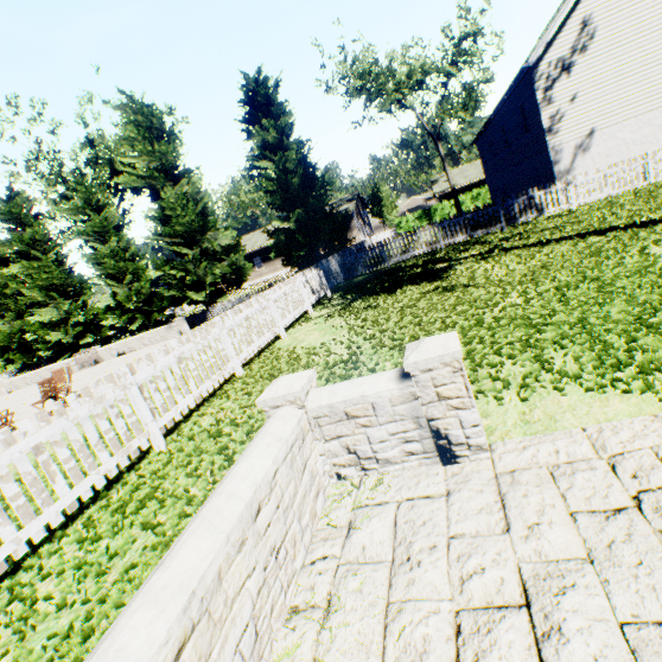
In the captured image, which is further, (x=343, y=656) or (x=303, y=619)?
(x=303, y=619)

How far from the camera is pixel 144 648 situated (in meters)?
1.60

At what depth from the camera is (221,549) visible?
2048 mm

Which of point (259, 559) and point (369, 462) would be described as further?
point (369, 462)

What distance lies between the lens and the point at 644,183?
13782mm

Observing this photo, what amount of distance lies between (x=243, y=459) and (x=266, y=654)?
3.49ft

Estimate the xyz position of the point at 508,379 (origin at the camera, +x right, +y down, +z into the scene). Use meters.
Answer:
(1.93, 0.51, 4.05)

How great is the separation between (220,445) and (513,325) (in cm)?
449

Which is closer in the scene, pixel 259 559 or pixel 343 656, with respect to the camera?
pixel 343 656

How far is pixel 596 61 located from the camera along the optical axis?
46.5 feet

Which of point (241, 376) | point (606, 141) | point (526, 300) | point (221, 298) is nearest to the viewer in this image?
point (526, 300)

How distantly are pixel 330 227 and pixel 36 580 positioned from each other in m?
18.8

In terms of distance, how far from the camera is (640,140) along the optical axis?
14592 millimetres

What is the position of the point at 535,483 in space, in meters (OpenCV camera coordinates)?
(1.43, 1.06, 2.63)

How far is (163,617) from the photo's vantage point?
171 centimetres

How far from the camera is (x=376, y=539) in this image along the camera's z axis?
2.71 meters

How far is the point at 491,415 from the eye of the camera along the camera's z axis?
3.67m

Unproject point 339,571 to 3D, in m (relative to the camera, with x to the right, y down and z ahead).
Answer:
(0.06, 1.59, 2.58)

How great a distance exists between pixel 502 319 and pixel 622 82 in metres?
15.5

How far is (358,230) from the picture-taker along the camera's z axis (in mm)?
41624

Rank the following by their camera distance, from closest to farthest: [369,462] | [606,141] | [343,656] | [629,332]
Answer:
[343,656]
[369,462]
[629,332]
[606,141]

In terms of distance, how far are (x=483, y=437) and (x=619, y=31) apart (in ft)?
62.6

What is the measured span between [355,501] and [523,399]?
1906 millimetres
